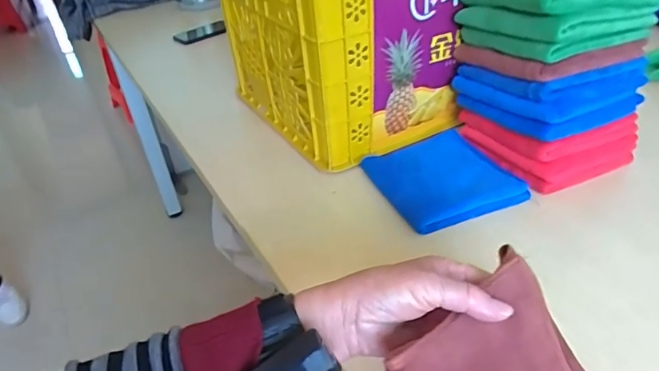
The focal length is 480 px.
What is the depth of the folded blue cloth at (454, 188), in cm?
65.2
